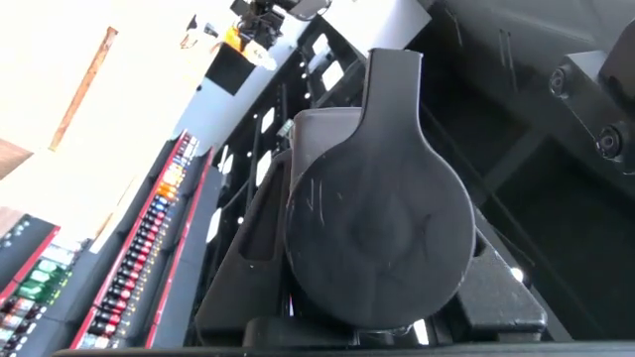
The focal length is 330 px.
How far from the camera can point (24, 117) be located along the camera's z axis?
625 mm

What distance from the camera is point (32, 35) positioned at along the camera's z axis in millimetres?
559

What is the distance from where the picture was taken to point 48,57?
583 mm

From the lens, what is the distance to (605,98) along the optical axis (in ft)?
0.612

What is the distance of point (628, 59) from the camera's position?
18.0 cm

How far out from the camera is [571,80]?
0.211 m

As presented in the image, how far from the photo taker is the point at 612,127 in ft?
0.579

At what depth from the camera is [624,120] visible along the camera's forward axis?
174 mm
